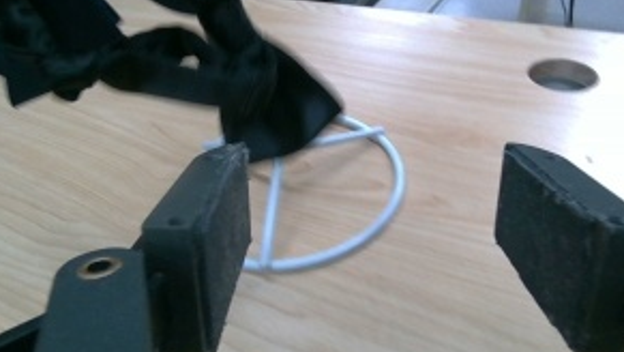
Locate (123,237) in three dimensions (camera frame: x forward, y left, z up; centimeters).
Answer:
(27.2, 10.7, -3.4)

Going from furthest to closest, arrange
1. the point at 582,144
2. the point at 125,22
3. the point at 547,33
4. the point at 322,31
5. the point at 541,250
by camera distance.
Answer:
the point at 125,22 > the point at 322,31 > the point at 547,33 > the point at 582,144 > the point at 541,250

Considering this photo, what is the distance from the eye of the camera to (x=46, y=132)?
369 millimetres

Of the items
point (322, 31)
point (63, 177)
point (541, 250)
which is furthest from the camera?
point (322, 31)

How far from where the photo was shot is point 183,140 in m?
0.337

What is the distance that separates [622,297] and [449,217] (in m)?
0.182

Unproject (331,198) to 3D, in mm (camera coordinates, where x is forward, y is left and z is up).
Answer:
(273, -12, -13)

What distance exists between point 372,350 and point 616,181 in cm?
17.1

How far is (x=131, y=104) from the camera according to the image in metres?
0.385

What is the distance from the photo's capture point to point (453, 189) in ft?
0.873

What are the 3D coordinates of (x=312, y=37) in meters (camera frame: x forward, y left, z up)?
(0.437, 0.000, 0.131)

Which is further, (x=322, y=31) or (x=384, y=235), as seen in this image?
(x=322, y=31)

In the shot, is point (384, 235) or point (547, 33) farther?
point (547, 33)

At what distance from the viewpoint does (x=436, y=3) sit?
2.057 m

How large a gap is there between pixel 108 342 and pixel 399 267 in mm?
190

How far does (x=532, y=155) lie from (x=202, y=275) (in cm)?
6.7

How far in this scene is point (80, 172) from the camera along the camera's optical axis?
32.4cm

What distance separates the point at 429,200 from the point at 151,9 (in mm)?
431

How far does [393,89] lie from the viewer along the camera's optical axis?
352 mm

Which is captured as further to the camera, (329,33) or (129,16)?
(129,16)

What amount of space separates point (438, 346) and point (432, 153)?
5.08 inches

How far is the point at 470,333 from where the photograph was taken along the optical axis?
20.1 centimetres

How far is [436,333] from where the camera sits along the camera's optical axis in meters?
0.204
